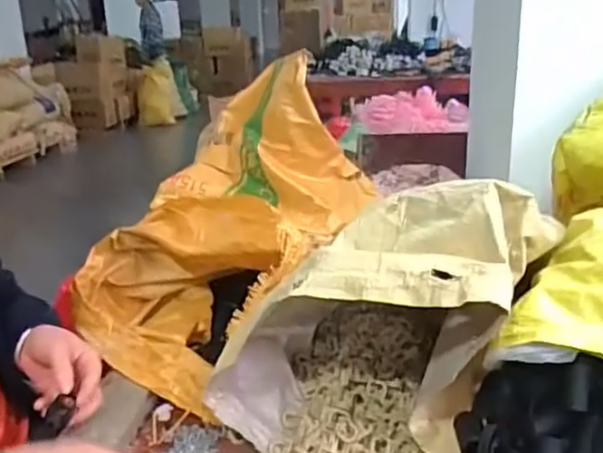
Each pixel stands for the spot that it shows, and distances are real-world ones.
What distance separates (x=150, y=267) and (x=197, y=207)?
0.433 feet

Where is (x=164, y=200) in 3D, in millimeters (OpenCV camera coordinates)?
(-223, -42, 1033)

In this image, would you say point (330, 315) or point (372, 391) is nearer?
point (372, 391)

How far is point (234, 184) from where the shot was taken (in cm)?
117.2

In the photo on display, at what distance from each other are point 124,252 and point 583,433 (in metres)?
0.710

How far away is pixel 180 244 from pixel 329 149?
34.0 cm

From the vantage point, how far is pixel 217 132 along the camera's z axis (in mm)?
1161

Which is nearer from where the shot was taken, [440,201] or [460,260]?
[460,260]

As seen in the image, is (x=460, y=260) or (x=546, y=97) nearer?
(x=460, y=260)

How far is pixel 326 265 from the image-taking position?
623 millimetres

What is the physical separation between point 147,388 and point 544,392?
0.458m

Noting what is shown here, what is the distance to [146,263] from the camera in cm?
102.6

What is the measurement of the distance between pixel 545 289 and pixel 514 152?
0.677 m

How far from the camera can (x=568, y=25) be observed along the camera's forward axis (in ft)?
4.055

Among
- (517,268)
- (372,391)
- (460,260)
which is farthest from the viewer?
(372,391)

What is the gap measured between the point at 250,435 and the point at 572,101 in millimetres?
928

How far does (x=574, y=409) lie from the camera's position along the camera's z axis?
0.609m

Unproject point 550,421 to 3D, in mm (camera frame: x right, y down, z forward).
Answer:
(243, 190, 619)

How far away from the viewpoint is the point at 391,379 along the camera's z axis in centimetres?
77.3

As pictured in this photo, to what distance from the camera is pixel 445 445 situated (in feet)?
2.227

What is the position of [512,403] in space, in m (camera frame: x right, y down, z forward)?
(0.216, 0.182, 0.652)

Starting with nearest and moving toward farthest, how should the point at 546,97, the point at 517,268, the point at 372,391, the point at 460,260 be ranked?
the point at 460,260, the point at 517,268, the point at 372,391, the point at 546,97

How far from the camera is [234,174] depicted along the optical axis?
118.7cm
